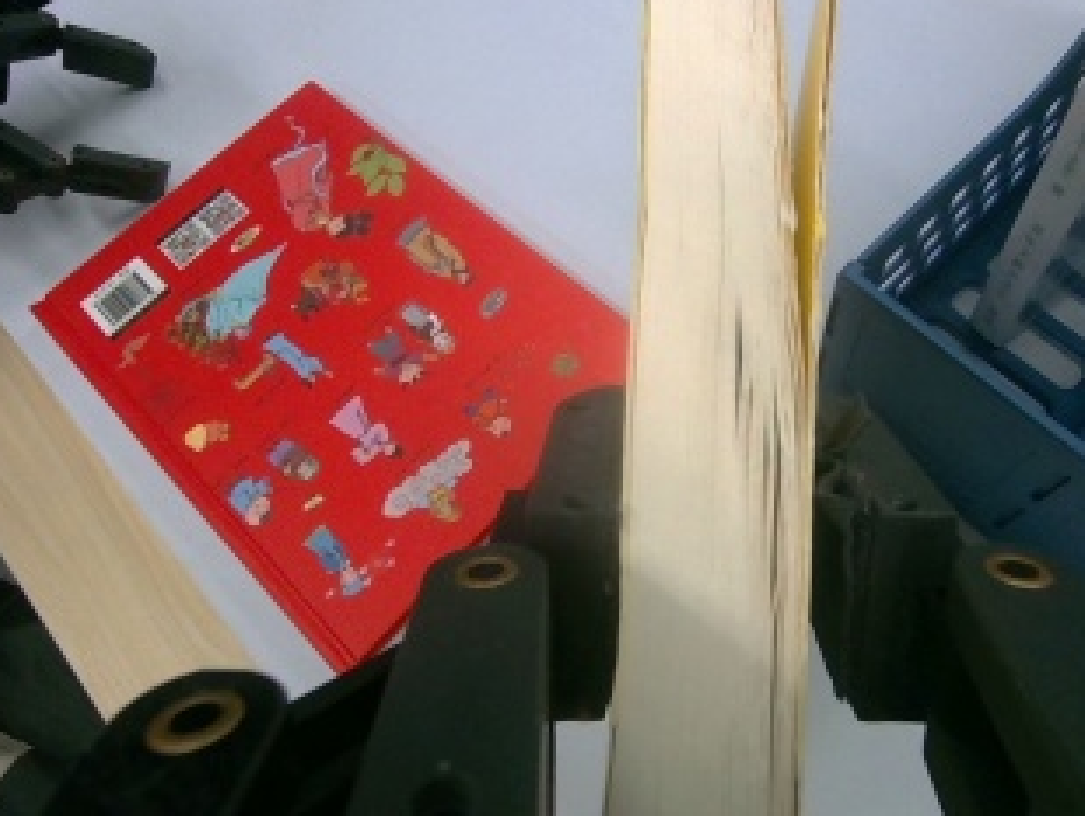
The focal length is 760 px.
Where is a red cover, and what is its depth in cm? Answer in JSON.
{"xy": [330, 337], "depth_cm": 33.1}
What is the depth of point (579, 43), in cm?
39.5
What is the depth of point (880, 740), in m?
0.259
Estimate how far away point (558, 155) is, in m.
0.368
